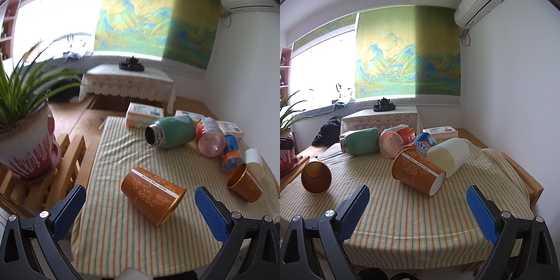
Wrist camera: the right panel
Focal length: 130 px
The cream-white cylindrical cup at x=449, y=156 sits 25.8 centimetres from the camera.
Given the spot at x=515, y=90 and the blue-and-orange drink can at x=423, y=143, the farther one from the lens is the spot at x=515, y=90.
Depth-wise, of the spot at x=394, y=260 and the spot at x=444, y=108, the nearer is the spot at x=394, y=260.
